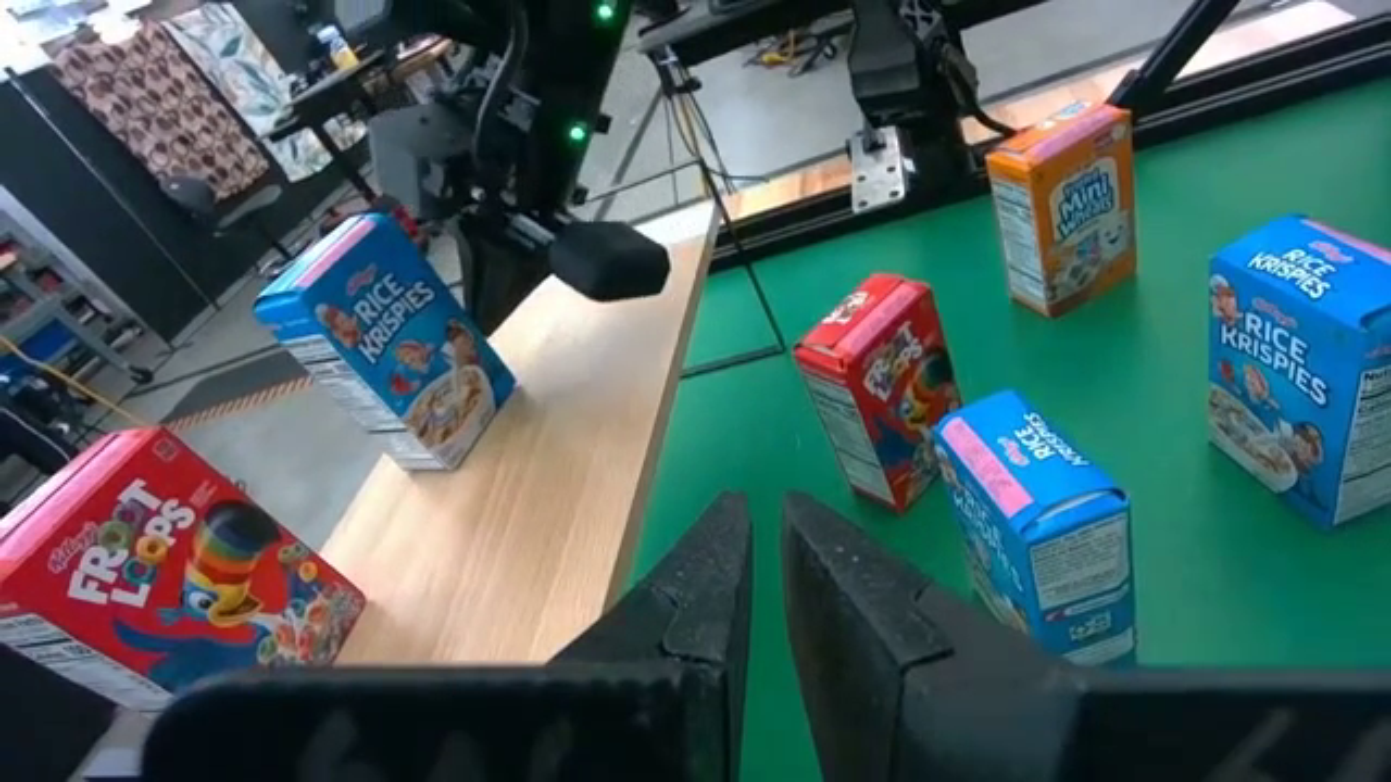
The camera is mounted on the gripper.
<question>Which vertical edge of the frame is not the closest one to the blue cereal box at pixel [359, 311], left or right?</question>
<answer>right</answer>
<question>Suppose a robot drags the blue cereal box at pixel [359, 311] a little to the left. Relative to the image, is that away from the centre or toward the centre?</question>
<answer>away from the centre</answer>
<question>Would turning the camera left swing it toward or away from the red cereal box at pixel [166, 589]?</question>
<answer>toward</answer>
